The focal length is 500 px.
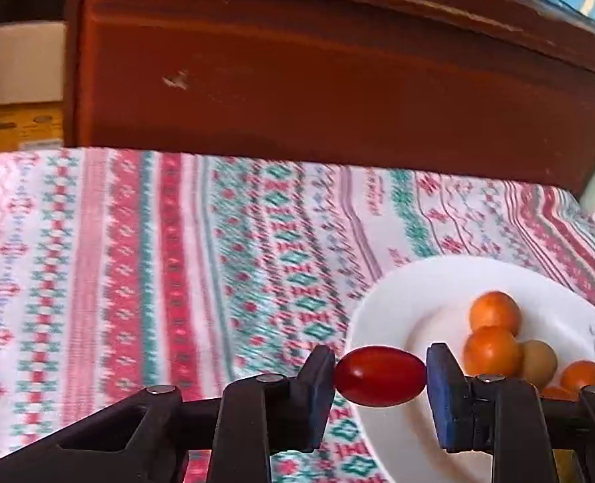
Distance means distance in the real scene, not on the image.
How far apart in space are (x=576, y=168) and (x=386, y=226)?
0.218 meters

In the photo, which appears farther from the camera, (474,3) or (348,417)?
(474,3)

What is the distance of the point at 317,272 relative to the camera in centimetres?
28.0

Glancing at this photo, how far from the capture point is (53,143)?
423 mm

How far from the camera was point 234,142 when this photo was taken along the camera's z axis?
1.063 ft

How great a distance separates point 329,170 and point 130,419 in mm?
264

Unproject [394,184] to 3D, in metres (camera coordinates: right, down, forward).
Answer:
(0.069, -0.041, 0.353)

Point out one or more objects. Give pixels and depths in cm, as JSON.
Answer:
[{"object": "patterned bench cloth", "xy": [83, 256], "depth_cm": 25.7}, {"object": "red oval tomato", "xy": [380, 376], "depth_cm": 13.6}, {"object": "white plate", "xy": [404, 310], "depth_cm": 26.1}]

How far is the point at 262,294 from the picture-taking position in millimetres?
263

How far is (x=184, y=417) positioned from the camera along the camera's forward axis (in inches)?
3.78

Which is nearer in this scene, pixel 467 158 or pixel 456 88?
pixel 456 88

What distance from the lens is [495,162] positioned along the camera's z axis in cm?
38.1

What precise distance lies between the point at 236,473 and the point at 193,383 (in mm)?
148

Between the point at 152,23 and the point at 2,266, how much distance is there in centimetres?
15.9

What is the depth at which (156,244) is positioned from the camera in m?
0.274

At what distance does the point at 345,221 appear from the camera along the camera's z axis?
32.2 cm

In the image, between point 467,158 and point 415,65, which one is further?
point 467,158

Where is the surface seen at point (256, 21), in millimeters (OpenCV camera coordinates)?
(-28, -129, 273)
